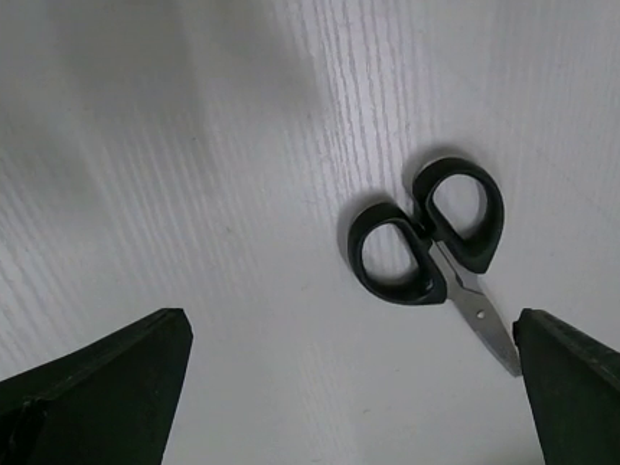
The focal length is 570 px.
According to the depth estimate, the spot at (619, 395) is eight centimetres from the camera.
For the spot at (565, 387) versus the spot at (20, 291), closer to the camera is the spot at (565, 387).
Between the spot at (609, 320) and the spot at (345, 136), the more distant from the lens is the spot at (609, 320).
